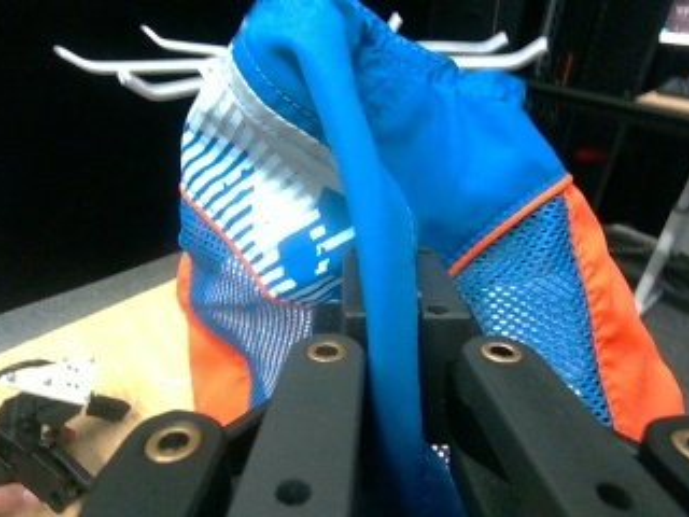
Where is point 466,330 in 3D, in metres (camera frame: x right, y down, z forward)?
(0.021, 0.012, 0.081)

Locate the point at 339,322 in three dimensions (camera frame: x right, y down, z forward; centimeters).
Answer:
(-0.1, 1.3, 9.3)

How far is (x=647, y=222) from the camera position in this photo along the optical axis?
195.4 centimetres

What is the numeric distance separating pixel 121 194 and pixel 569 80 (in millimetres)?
1856

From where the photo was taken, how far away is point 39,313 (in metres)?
1.52

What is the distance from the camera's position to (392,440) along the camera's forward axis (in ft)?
0.25

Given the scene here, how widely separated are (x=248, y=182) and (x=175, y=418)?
0.275 ft

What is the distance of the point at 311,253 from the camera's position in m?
0.12

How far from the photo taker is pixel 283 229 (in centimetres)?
12.8

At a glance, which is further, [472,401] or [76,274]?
[76,274]

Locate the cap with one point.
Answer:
(485, 162)

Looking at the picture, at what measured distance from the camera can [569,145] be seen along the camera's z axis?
1.84 m

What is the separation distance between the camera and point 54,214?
1.40 meters

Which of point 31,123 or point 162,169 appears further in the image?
point 162,169

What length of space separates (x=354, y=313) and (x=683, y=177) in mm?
2182

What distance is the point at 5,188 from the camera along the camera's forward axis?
128.4 cm

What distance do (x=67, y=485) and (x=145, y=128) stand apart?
1275 mm

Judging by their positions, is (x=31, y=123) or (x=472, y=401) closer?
(x=472, y=401)
